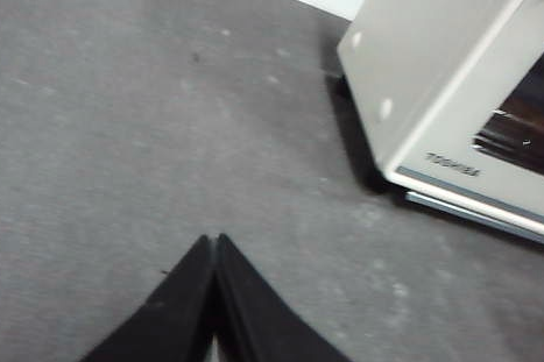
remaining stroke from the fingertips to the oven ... 21.1 cm
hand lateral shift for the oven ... Right: 15.2 cm
